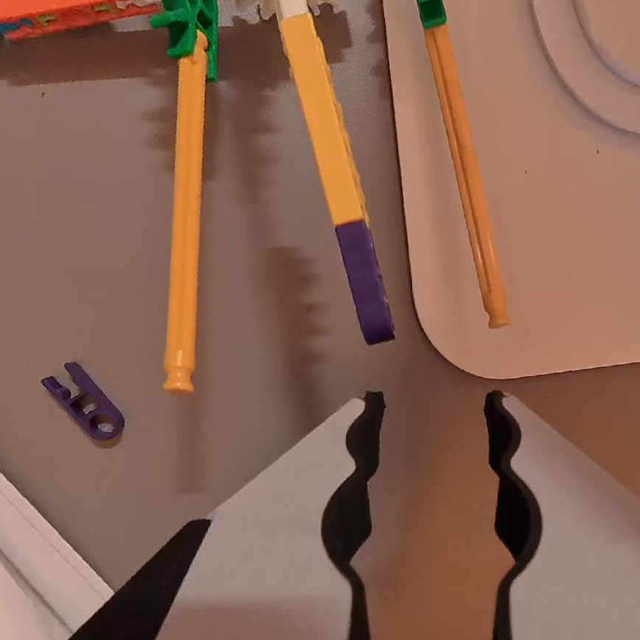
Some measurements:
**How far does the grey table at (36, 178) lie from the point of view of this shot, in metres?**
0.192 m

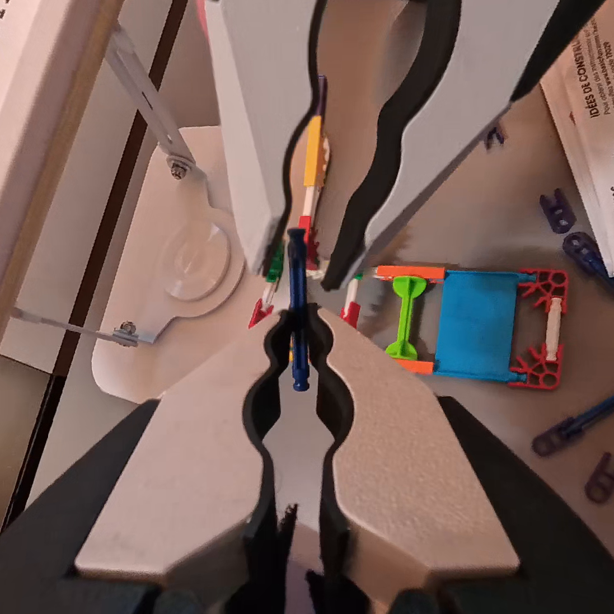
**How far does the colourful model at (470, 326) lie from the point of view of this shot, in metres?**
0.250 m

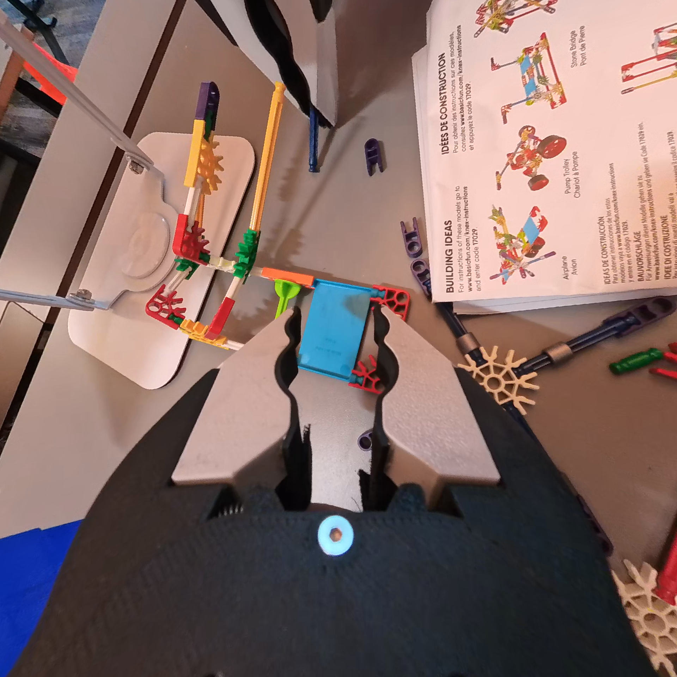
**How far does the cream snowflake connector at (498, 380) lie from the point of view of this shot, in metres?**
0.148 m

